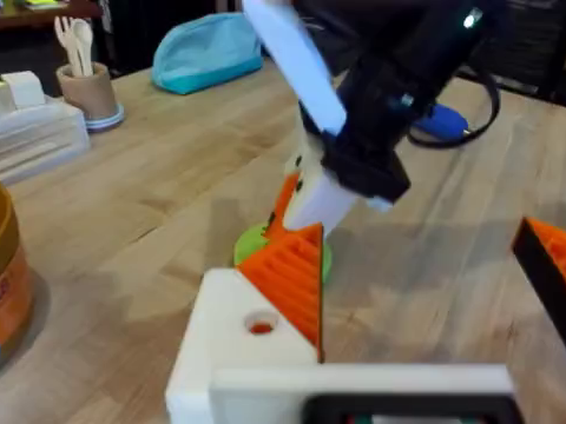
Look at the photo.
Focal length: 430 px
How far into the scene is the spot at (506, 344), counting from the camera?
35 centimeters
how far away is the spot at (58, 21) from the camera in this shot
56 centimeters
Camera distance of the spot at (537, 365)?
33 centimeters
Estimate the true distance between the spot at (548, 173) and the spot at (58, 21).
68 centimeters
